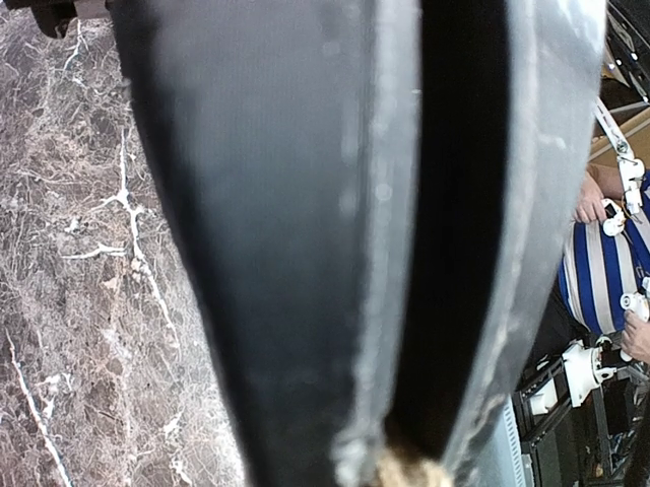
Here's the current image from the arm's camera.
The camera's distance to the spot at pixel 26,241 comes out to 0.276 m.
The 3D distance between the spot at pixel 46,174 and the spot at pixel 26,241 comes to 0.086 m.
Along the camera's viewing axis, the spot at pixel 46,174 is 0.310 m out.
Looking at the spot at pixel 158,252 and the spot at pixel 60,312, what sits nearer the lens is the spot at pixel 60,312.
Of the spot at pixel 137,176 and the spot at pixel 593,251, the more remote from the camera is the spot at pixel 593,251.
